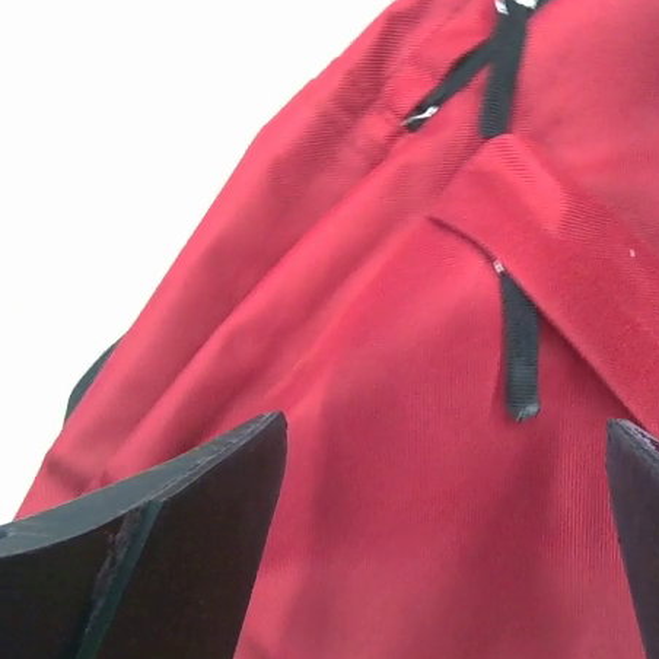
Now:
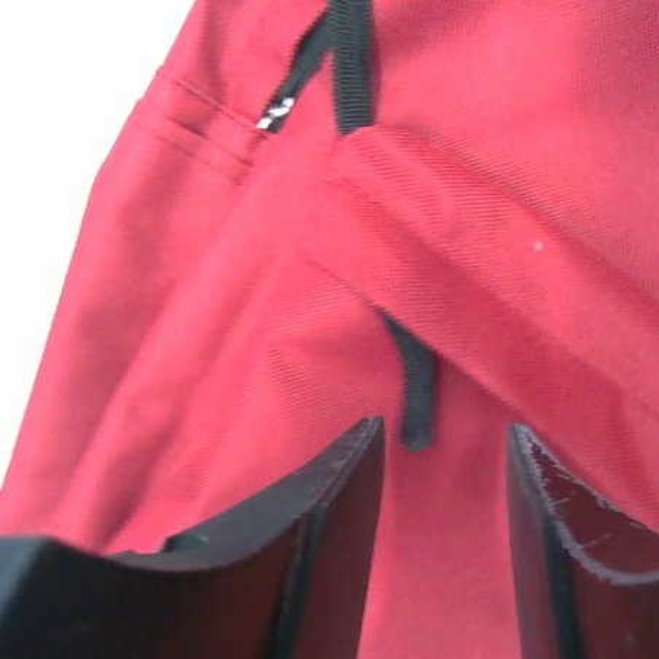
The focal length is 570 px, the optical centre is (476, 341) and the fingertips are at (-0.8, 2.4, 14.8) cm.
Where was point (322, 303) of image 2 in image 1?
[440, 269]
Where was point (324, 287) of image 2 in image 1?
[444, 255]
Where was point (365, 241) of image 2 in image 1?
[496, 219]
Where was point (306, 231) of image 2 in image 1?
[439, 206]
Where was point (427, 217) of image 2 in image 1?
[548, 213]
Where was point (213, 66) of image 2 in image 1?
[377, 68]
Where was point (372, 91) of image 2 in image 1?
[508, 111]
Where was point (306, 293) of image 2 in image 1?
[426, 259]
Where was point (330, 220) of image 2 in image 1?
[465, 199]
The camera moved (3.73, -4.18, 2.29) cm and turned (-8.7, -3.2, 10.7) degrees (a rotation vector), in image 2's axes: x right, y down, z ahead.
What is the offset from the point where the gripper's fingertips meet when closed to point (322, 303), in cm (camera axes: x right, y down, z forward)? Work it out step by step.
Same point in image 1: (440, 269)
Lens distortion: small
Corrected for the turn = (440, 269) rotated by (8.7, 3.2, -10.7) degrees = (450, 185)
Parallax in x = 450 − 322 = 128 px
Pixels from centre = 450 − 476 = -26 px
Depth = (focal length × move right − pixels from centre × move ahead) / parallax = (570 × 3.73 − (-26) × 2.29) / 128 = (2126.1 − (-59.54)) / 128 = 2185.64 / 128 = 17.1 cm
Right of the camera = (x − centre x) × depth / focal length = (322 − 476) × 17.1 / 570 = -4.6 cm
Down from the camera = (y − centre y) × depth / focal length = (303 − 341) × 17.1 / 570 = -1.1 cm
Offset = (right, down, depth) − fingertips = (-4.6, -1.1, 17.1) − (-0.8, 2.4, 14.8) = (-3.8, -3.5, 2.3) cm
If I closed now, would that point be between the fingertips? no
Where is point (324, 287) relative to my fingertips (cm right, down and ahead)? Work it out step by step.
Same point in image 1: (444, 255)
Lens distortion: small
Corrected for the turn = (444, 255) rotated by (8.7, 3.2, -10.7) degrees = (451, 169)
Parallax in x = 451 − 324 = 127 px
Pixels from centre = 451 − 476 = -25 px
Depth = (focal length × move right − pixels from centre × move ahead) / parallax = (570 × 3.73 − (-25) × 2.29) / 127 = (2126.1 − (-57.25)) / 127 = 2183.35 / 127 = 17.2 cm
Right of the camera = (x − centre x) × depth / focal length = (324 − 476) × 17.2 / 570 = -4.6 cm
Down from the camera = (y − centre y) × depth / focal length = (287 − 341) × 17.2 / 570 = -1.6 cm
Offset = (right, down, depth) − fingertips = (-4.6, -1.6, 17.2) − (-0.8, 2.4, 14.8) = (-3.8, -4.0, 2.4) cm
If I closed now, would that point be between the fingertips? no
